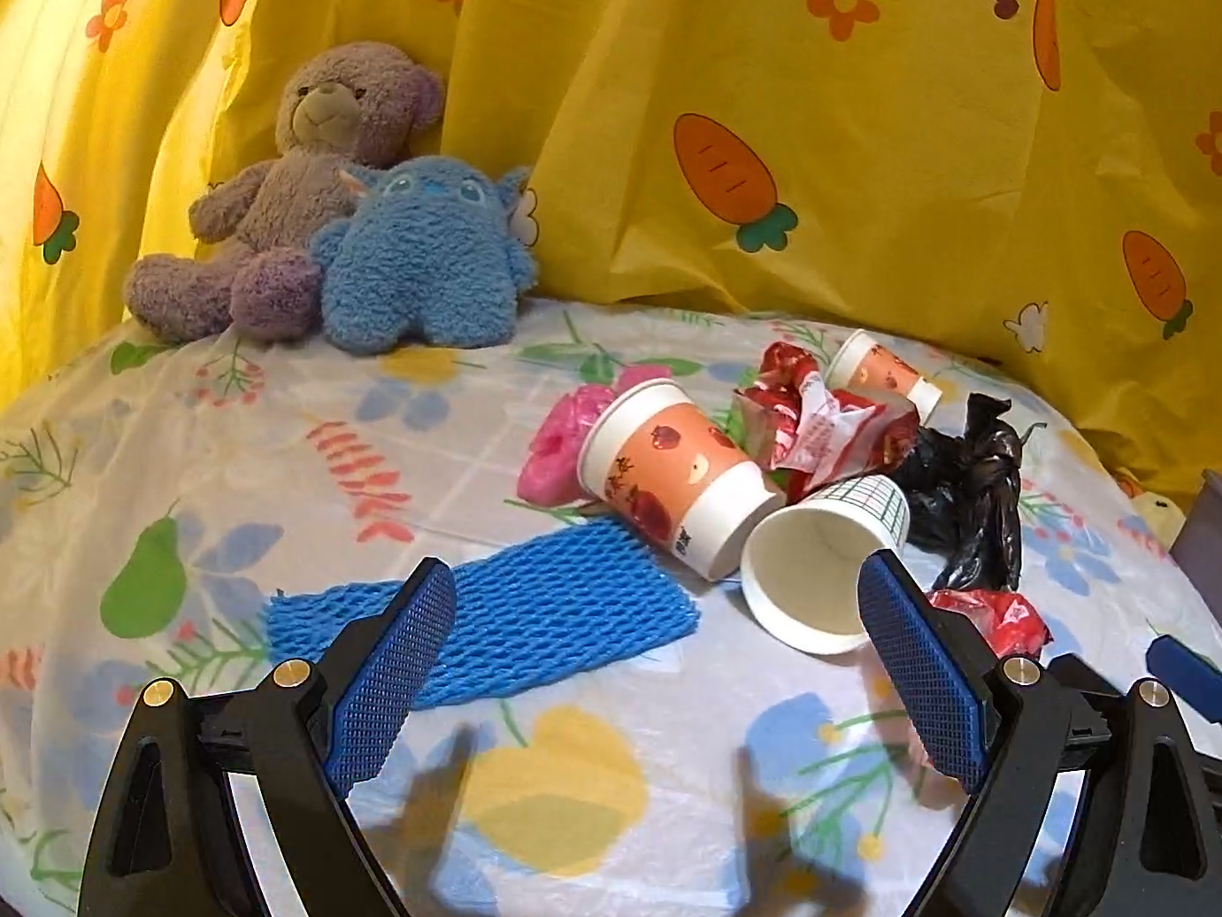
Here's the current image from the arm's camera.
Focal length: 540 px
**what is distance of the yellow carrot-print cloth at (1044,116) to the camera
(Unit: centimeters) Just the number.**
32.7

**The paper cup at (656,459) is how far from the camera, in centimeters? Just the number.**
23.4

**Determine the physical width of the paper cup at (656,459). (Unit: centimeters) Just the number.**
5.7

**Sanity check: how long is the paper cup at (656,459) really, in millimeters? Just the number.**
85

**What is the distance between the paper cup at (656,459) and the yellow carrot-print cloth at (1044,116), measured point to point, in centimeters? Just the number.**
45.5

